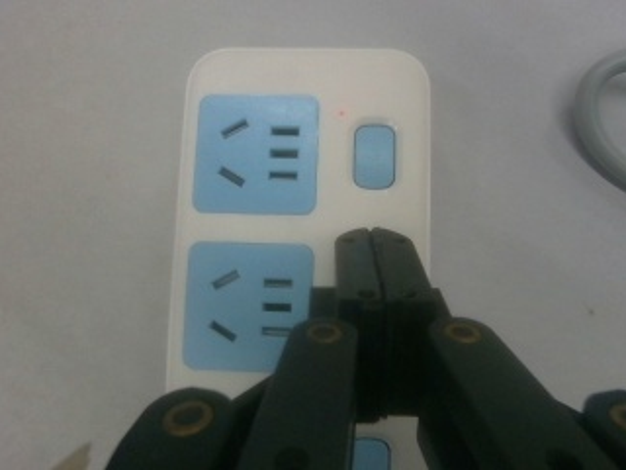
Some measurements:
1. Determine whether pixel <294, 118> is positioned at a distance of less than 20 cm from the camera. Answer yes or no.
Yes.
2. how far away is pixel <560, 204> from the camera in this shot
About 13.9 cm.
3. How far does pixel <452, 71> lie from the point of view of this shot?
About 14.7 cm.
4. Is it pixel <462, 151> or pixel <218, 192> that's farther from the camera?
Pixel <462, 151>.
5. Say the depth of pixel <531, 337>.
About 13.6 cm.
